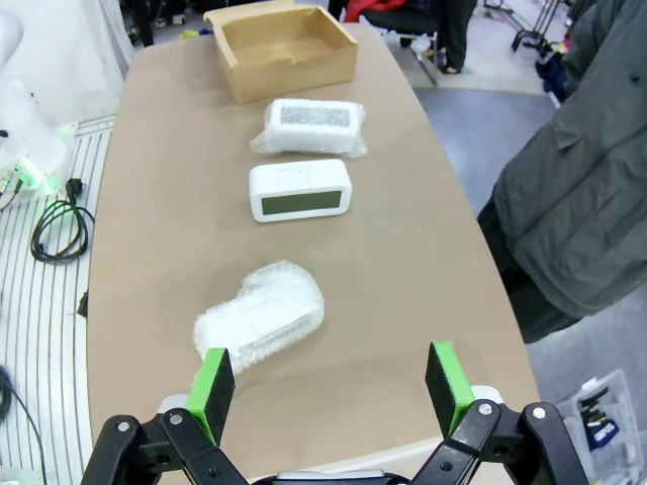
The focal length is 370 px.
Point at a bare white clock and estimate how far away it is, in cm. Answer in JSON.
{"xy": [300, 191], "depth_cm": 47.2}
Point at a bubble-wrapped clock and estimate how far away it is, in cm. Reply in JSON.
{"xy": [308, 125], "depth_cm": 54.4}
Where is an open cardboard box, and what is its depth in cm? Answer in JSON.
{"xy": [281, 49], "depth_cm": 73.1}
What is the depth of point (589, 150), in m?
0.451
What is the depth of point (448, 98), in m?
2.067
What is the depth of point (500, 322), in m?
0.475
